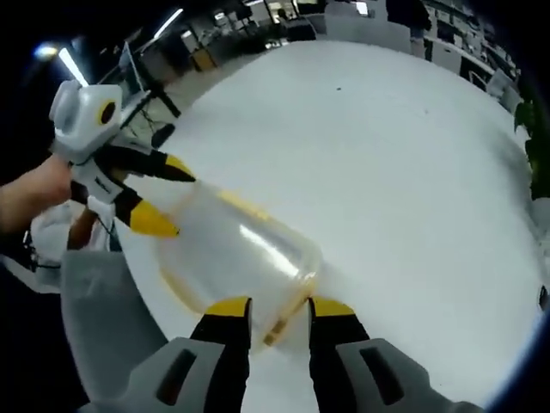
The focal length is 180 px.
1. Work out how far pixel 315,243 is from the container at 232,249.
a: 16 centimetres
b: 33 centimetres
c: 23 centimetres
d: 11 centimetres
d
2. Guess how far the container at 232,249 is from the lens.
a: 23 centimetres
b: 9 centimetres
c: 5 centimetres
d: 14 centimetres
a
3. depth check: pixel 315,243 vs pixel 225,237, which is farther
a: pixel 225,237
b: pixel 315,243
a
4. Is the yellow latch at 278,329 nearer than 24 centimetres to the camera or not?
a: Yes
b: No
a
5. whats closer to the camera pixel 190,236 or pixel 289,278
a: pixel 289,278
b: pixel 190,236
a
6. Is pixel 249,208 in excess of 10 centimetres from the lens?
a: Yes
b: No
a
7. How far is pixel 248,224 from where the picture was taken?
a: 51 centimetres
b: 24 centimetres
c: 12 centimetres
b
